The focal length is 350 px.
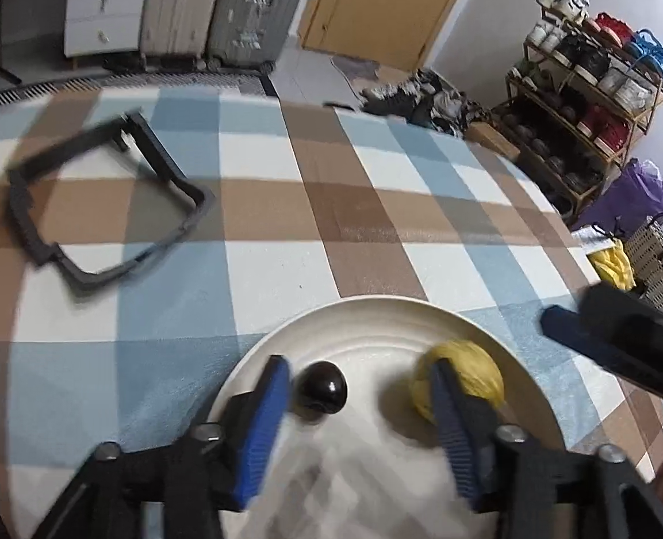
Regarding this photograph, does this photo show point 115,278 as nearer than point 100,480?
No

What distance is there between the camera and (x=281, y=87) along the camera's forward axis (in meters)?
1.42

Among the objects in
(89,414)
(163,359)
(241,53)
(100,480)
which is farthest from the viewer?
(241,53)

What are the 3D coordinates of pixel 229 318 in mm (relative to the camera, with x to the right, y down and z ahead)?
(-55, 26, 181)

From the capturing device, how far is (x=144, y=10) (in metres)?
0.98

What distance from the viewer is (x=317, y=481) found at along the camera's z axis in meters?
0.14

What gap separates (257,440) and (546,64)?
6.249 ft

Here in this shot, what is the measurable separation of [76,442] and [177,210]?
0.15 metres

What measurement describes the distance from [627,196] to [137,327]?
4.801 ft

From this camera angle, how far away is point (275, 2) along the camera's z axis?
3.751 ft

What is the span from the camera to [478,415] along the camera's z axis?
83 mm

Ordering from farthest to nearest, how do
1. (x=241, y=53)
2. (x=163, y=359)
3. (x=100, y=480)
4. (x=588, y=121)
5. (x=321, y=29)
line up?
(x=321, y=29), (x=241, y=53), (x=588, y=121), (x=163, y=359), (x=100, y=480)

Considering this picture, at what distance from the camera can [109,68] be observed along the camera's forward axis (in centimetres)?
113.3

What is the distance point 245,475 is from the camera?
71mm

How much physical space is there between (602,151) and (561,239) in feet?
3.71

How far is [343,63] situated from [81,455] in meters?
2.23

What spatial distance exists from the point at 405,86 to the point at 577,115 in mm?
901

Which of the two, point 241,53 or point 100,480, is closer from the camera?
point 100,480

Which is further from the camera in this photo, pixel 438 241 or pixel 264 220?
pixel 438 241

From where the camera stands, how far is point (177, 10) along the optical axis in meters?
1.04

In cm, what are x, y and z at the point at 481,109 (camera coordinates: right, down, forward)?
(77.9, -85.8, 162.0)

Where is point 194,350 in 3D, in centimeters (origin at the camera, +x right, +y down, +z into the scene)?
(-6.9, 4.0, 16.4)

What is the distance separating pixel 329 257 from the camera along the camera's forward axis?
0.23m
